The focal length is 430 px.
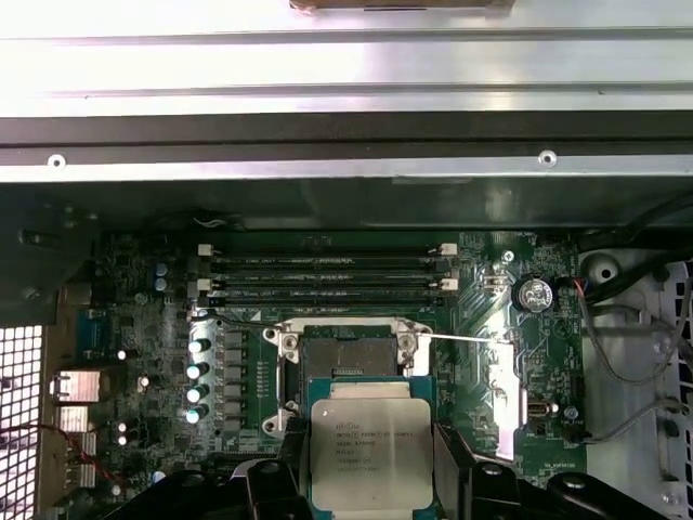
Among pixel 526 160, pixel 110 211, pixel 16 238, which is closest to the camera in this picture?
pixel 526 160

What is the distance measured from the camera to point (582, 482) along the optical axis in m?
0.100

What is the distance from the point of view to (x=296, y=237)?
267 millimetres

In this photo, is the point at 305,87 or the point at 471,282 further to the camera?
the point at 305,87

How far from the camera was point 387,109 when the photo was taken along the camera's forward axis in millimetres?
292

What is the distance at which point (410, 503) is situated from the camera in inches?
5.76

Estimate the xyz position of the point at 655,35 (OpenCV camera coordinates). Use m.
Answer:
(0.213, -0.158, 0.292)

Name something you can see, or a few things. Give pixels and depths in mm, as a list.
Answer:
- cpu (373, 460): 147 mm

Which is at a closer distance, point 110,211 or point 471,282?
point 110,211

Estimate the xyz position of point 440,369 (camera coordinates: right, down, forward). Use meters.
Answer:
(0.056, 0.063, 0.259)

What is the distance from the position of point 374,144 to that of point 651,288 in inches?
10.02

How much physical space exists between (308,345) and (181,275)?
90 mm

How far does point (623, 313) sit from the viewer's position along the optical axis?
0.910ft

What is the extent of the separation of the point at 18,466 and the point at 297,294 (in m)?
0.166

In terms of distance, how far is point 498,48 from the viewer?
0.294 m

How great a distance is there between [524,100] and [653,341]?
18.0 centimetres

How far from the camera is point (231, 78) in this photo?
29.5cm

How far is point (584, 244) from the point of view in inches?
10.26
